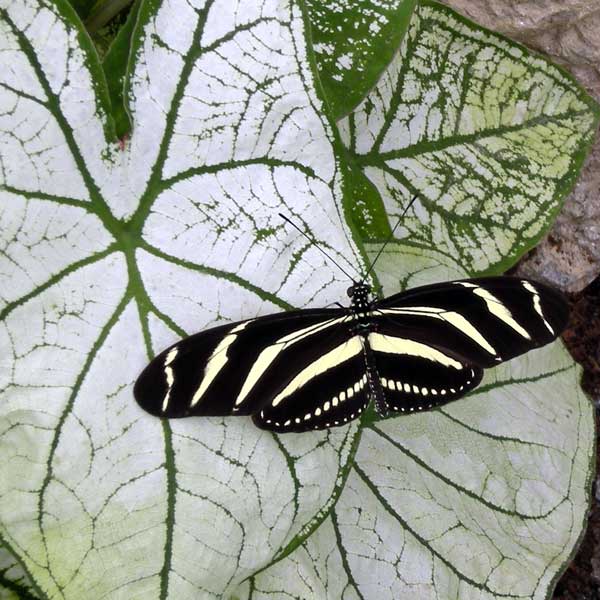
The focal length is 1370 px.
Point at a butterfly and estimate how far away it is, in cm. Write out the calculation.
Location: (355, 353)
Opposite edges: (136, 395), (568, 314)
Apparent size = √((568 − 136)² + (395 − 314)²) = 440 px
Physical size ≈ 7.2 cm
Distance from the camera = focal length × physical size ÷ apparent size = 1370 × 7.2 ÷ 440 = 22.4 cm
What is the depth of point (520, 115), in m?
0.274
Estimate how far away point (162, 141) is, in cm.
21.3
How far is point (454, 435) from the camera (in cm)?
26.0
